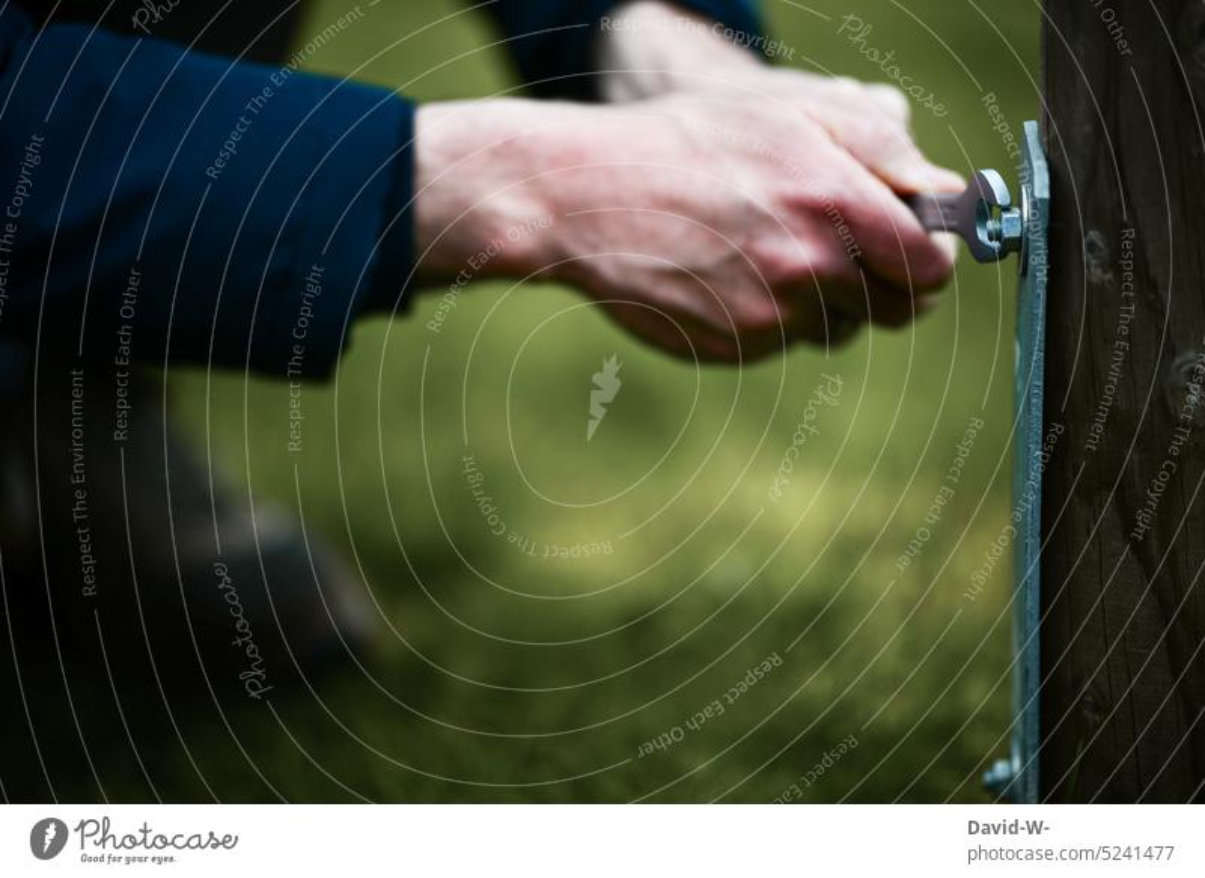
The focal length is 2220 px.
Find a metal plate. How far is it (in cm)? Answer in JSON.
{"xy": [1029, 478], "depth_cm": 65.5}
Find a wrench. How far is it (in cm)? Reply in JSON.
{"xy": [975, 216], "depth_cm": 66.5}
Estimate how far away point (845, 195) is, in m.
0.70
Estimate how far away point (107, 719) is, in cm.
94.0
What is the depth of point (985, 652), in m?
0.96
